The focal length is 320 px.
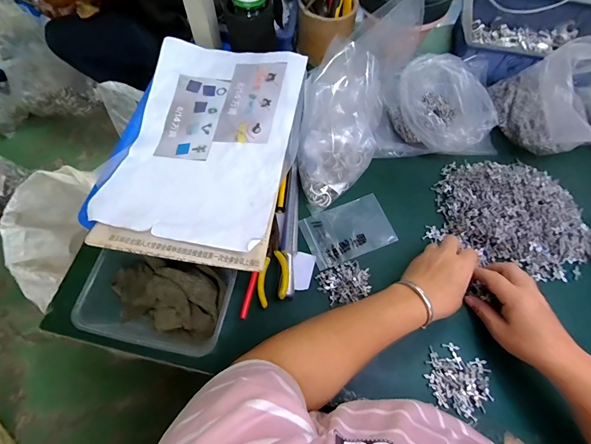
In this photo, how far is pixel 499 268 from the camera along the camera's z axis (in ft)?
1.295

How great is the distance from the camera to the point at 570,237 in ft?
1.442

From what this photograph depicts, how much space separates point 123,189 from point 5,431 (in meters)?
1.121

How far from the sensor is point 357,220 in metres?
0.469

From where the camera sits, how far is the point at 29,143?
1381 mm

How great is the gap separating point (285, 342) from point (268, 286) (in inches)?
4.47

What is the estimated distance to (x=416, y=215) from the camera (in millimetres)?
479

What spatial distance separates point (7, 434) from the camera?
0.974 meters

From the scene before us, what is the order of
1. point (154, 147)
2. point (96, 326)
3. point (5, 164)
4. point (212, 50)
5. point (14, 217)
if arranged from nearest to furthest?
point (96, 326), point (154, 147), point (212, 50), point (14, 217), point (5, 164)

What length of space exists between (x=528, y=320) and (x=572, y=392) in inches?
2.84

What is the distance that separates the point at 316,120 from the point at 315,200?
0.363ft

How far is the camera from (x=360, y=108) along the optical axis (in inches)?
16.74

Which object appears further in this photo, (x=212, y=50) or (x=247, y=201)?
(x=212, y=50)

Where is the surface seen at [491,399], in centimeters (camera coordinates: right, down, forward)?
(22.8, 20.6, 37.3)

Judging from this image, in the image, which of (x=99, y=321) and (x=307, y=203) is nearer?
(x=99, y=321)

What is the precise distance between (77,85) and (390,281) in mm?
1540

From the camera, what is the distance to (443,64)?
0.483 metres

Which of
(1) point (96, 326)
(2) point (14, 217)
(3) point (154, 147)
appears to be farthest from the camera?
(2) point (14, 217)

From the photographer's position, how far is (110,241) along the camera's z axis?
347 mm

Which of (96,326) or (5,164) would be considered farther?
(5,164)

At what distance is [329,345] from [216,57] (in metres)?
0.419

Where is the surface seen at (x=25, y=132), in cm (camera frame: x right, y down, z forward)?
(-118.6, -39.2, 140.8)

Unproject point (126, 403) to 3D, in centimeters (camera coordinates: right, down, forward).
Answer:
(-55.3, 59.4, 104.9)
